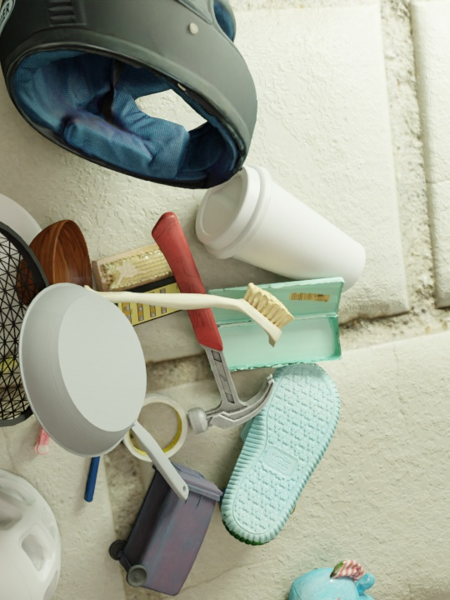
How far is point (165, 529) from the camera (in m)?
1.006
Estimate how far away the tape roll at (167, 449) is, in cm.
106.7
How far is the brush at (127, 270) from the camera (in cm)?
102.2
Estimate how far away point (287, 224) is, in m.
0.971
